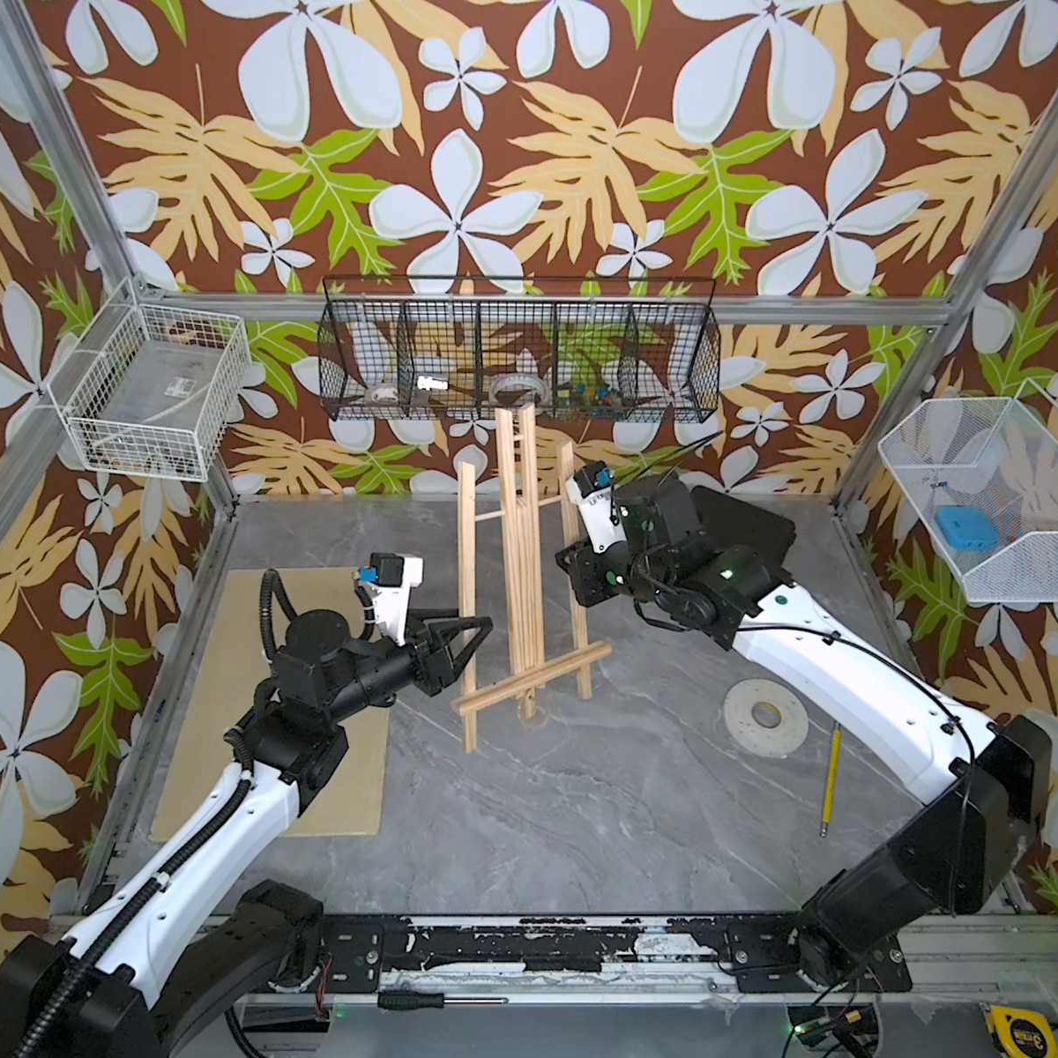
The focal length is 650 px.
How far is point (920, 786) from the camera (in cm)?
45.7
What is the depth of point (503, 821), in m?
0.860
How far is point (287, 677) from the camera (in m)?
0.558
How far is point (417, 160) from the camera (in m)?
0.805
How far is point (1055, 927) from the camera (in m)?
0.787
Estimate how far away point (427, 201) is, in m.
0.847
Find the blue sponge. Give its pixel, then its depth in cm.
(968, 530), 82.9 cm
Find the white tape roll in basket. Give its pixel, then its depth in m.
(518, 387), 1.000 m
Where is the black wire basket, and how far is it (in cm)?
(406, 347), 98.3 cm
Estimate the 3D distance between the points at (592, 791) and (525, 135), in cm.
84.6
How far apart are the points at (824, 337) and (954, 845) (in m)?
0.815
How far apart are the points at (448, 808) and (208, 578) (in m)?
0.624
